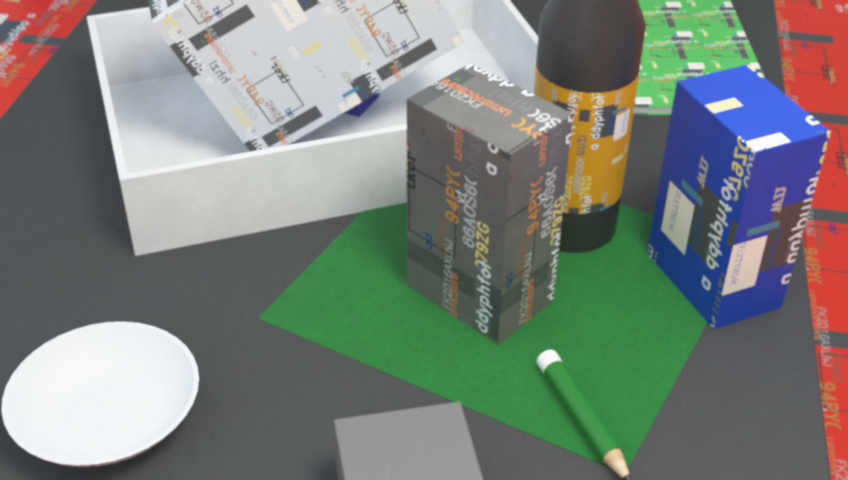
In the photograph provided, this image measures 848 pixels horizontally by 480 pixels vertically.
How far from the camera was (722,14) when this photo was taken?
1195 mm

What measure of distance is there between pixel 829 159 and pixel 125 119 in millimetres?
1454

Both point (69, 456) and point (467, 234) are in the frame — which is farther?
point (467, 234)

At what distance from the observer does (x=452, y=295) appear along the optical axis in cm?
84.6

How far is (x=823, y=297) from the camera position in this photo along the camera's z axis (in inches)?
71.36

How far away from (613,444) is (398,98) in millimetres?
452

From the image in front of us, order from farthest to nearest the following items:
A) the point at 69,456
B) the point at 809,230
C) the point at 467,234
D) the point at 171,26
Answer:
the point at 809,230 > the point at 171,26 > the point at 467,234 > the point at 69,456

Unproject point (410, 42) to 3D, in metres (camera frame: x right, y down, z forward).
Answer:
(-0.011, -0.165, 0.959)

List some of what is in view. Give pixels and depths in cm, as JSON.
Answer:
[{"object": "box", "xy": [734, 193], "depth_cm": 77.9}]

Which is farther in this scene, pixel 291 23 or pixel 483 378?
pixel 291 23

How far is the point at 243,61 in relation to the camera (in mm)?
927

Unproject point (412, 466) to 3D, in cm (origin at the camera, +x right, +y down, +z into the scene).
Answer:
(-0.7, 13.4, 68.1)

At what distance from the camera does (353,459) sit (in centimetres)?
68.4

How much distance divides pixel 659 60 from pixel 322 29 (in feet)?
1.208

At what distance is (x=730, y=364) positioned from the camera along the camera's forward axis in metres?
0.824

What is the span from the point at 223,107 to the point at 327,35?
0.344 feet

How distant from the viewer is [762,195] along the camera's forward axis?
2.545 feet

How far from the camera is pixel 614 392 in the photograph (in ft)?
2.629
